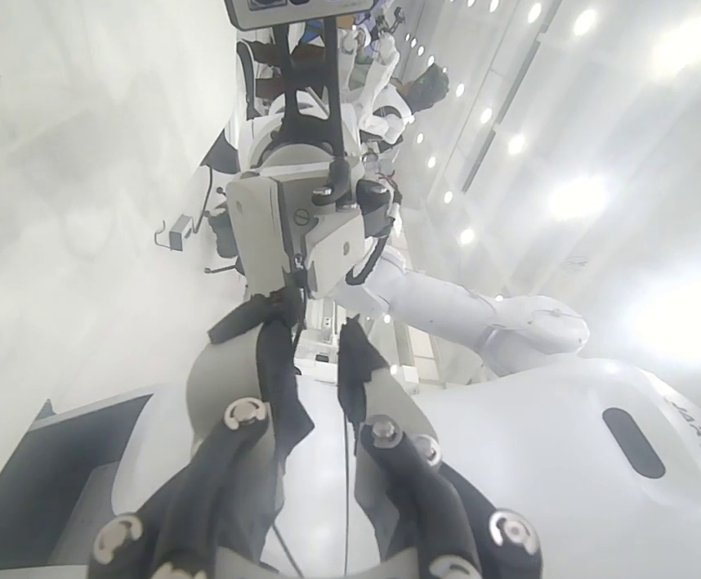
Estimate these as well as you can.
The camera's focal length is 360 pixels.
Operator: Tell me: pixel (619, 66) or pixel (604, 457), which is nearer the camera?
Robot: pixel (604, 457)
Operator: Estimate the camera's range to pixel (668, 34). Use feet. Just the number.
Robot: 13.6
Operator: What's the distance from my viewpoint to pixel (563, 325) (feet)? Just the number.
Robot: 1.7
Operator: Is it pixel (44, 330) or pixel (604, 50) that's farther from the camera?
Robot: pixel (604, 50)
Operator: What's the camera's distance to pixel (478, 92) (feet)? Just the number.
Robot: 20.2
